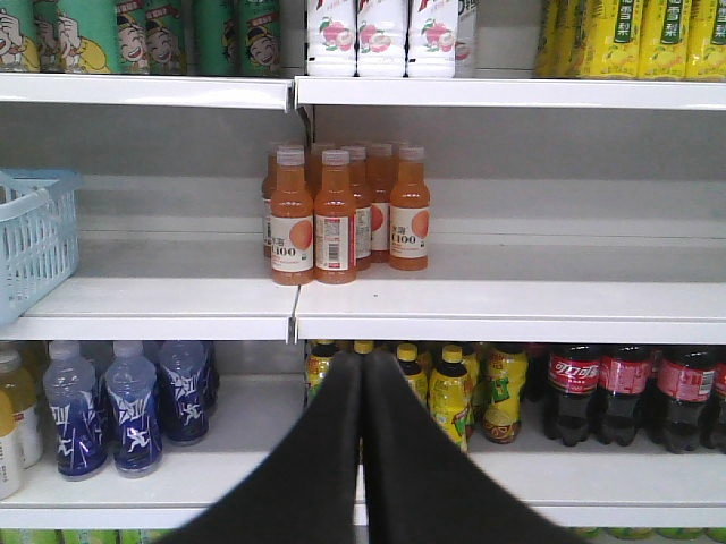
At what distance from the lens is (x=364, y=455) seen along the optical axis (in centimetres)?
10.2

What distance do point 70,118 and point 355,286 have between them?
58.8 cm

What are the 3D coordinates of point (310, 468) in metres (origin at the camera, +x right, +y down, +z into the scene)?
(-0.007, 0.028, 0.074)

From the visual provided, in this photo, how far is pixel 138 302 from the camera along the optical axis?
0.759 meters

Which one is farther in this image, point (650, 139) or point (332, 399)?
point (650, 139)

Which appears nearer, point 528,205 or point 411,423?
point 411,423

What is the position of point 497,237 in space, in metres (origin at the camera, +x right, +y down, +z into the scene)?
(0.256, -0.034, 1.054)

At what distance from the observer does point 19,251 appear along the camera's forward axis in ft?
2.249

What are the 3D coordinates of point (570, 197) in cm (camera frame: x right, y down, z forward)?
(38.4, -10.6, 103.7)

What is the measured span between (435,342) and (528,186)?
362 mm

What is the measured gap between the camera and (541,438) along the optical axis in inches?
38.13

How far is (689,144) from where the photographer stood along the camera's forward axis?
39.63 inches

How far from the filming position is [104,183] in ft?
3.323

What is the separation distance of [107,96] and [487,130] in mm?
632

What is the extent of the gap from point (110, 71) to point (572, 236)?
0.810m

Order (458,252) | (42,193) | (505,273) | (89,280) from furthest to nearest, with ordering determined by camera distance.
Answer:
(458,252)
(505,273)
(89,280)
(42,193)

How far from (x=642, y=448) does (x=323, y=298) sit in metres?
0.610

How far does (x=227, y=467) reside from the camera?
89.0cm

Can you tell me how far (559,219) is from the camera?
3.437 feet

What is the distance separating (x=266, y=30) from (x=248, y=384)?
0.654 m

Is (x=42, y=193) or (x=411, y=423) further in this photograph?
(x=42, y=193)

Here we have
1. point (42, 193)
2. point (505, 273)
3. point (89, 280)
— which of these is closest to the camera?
point (42, 193)

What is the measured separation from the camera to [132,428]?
841 mm
